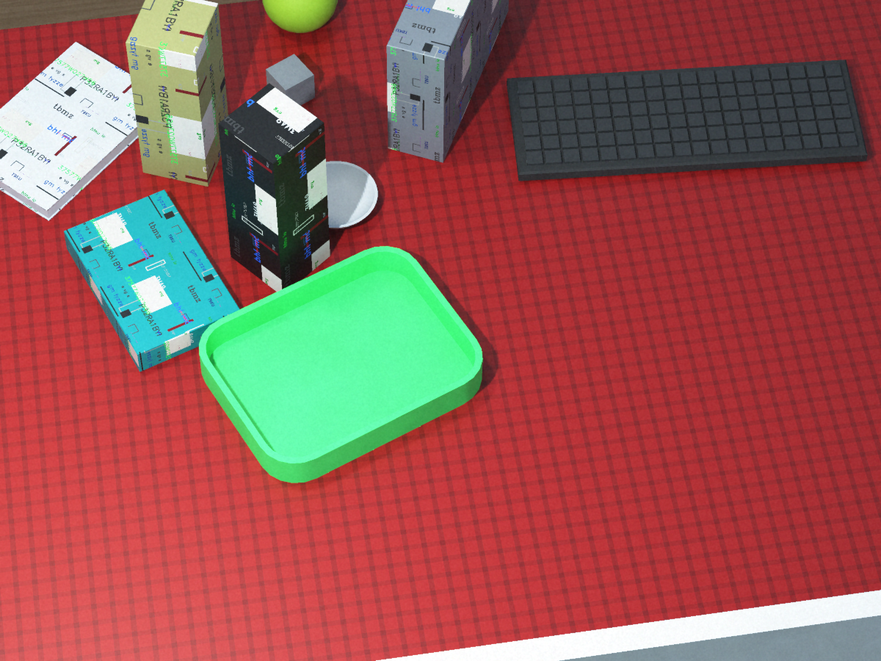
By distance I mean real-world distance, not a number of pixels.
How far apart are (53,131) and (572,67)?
0.546 meters

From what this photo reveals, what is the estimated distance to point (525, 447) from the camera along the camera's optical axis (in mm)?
2467

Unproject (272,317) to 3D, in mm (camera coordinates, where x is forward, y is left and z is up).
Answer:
(2546, 164, 13)

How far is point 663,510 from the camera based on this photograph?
95.56 inches

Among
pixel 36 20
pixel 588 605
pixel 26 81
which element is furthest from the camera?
pixel 36 20

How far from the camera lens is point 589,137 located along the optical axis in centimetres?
266.8

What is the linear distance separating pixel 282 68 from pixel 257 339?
323mm

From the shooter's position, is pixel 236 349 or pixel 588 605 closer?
pixel 588 605

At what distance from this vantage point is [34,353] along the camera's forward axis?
8.289 feet

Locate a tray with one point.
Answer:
[340, 363]

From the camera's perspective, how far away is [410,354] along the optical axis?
2.525 m

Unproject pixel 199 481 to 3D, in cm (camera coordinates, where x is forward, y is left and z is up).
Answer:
(244.2, 22.6, -14.1)

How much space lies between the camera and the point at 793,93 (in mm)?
2709

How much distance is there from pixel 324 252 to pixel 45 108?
344mm

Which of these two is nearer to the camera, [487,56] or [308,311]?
[308,311]

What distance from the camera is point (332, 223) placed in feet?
8.584

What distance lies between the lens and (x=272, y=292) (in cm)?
257.1

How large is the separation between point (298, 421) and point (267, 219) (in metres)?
0.194
